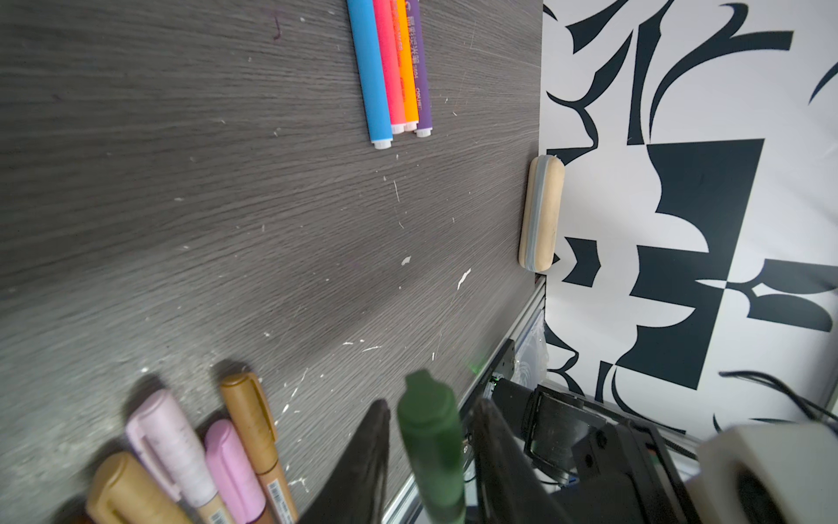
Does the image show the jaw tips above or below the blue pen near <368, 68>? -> below
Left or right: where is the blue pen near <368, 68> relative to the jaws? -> left
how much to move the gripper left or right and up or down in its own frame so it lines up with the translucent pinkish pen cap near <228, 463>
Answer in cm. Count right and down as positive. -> (-9.8, 6.4)
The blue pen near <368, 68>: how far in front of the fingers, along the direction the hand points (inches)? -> 6.1
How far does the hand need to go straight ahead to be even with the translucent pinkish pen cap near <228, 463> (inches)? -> 1.0
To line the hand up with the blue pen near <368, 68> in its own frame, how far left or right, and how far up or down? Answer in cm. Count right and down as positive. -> (-3.7, -10.1)
